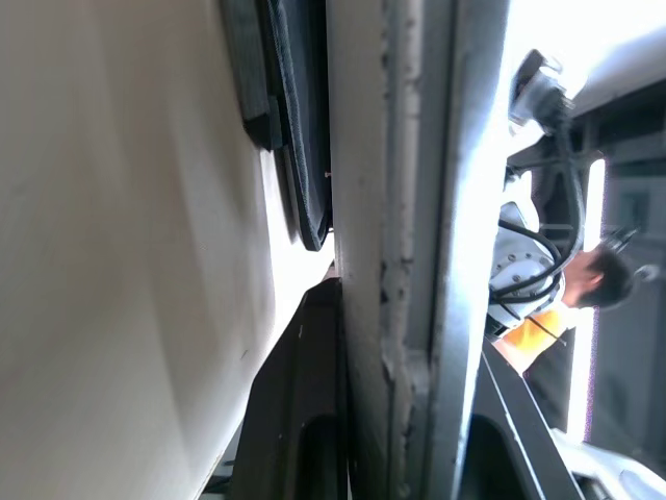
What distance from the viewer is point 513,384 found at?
6.6 cm

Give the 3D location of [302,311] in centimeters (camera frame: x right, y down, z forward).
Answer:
(-0.6, 1.1, 7.4)

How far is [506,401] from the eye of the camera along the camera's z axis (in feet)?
0.207

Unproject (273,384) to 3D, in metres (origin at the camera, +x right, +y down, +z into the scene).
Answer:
(-0.009, 0.021, 0.063)

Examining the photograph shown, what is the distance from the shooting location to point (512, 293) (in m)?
0.322

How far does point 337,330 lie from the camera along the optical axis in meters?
0.070

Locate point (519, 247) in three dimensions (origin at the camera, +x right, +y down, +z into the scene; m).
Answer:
(0.140, -0.001, 0.306)

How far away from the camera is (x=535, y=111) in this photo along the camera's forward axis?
0.263 m

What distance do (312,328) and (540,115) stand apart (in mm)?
256

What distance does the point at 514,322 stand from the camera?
1.080 feet

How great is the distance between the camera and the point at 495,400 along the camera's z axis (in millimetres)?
63

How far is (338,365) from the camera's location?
0.211 feet

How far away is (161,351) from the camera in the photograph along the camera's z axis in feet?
0.345
